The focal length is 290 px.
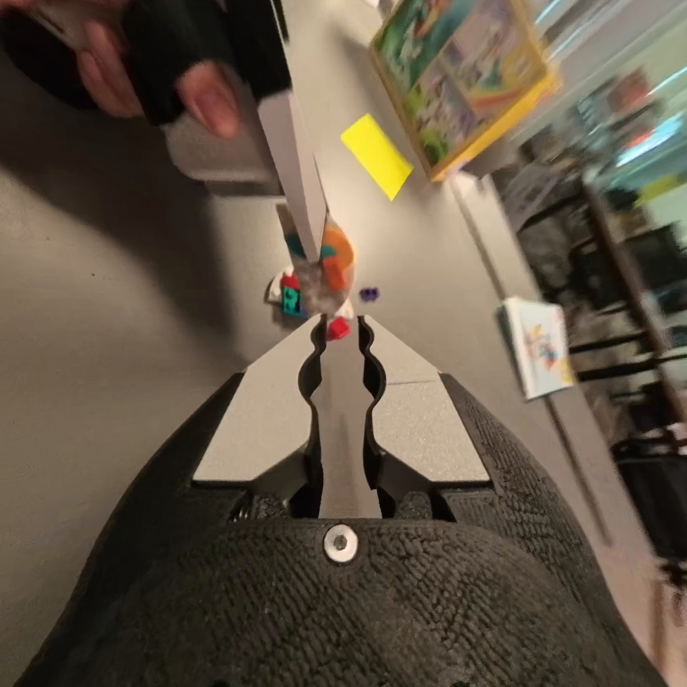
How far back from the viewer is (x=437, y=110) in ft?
1.135

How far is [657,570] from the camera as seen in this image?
17.99 inches

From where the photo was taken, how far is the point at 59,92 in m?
0.130

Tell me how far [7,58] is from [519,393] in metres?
0.462

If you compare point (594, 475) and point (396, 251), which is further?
point (594, 475)

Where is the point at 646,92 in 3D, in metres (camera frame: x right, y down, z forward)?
(4.084, -3.383, 3.891)

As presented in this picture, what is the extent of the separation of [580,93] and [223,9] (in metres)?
5.724

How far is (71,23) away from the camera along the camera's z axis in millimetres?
114

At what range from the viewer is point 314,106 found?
0.265 metres

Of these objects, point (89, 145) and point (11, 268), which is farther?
point (89, 145)

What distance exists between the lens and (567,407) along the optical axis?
43.0cm

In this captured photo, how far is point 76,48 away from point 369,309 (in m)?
0.195

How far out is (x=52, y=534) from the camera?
0.097m

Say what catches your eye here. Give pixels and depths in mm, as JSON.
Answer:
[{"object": "red brick", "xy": [337, 329], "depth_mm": 152}, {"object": "yellow sheet", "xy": [376, 155], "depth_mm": 309}]

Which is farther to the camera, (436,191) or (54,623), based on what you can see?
(436,191)

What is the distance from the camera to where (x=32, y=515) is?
9.5cm

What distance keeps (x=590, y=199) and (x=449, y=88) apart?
6.568ft

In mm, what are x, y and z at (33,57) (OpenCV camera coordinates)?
(-129, -119, 120)
